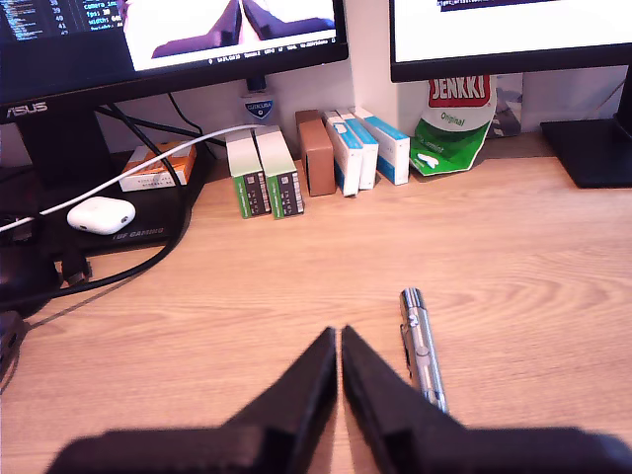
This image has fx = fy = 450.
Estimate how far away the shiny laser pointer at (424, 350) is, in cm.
28.5
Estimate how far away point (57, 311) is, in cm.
37.2
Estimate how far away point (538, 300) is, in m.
0.323
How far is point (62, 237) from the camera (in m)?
0.443
